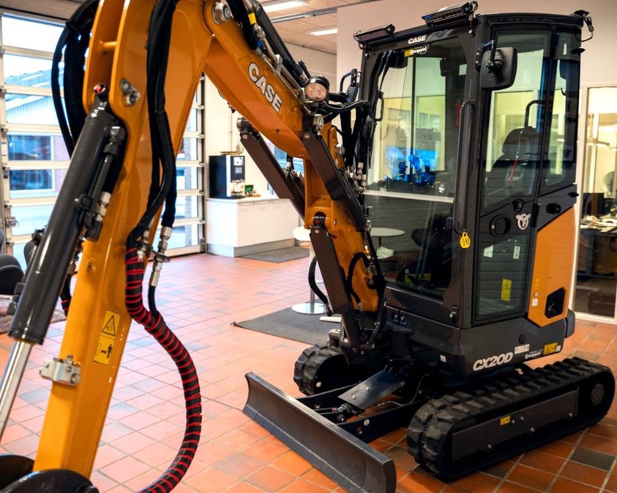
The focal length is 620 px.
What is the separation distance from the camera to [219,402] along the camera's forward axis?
4262 mm

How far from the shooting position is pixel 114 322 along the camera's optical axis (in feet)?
6.32

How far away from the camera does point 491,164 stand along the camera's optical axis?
11.1ft

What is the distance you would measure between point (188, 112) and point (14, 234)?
6818 mm

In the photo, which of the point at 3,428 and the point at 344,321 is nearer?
the point at 3,428

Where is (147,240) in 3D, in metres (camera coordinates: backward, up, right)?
(-1.98, 0.02, -0.52)

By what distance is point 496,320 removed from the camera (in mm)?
3521

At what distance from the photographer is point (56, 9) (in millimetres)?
8023

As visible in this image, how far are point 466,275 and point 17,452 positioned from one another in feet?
8.91

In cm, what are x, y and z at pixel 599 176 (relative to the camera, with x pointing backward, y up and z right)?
(-683, 77, 321)

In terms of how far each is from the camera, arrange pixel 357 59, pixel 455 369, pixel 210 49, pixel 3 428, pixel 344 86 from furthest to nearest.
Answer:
pixel 344 86 > pixel 357 59 > pixel 455 369 > pixel 210 49 > pixel 3 428

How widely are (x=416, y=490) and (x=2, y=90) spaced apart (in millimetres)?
7020

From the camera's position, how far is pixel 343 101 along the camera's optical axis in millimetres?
3369

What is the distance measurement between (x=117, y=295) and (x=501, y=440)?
2.47m

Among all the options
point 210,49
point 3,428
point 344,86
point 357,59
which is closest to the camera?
point 3,428

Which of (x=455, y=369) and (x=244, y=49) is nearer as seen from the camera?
(x=244, y=49)

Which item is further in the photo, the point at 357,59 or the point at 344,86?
the point at 344,86

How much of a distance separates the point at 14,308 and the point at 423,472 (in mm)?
2459

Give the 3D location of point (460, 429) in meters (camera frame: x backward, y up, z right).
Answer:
(-3.28, -0.97, 0.81)

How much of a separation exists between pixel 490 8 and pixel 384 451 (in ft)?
16.4

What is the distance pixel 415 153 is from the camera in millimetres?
3762

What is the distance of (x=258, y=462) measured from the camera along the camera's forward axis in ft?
11.3

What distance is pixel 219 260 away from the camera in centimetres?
995
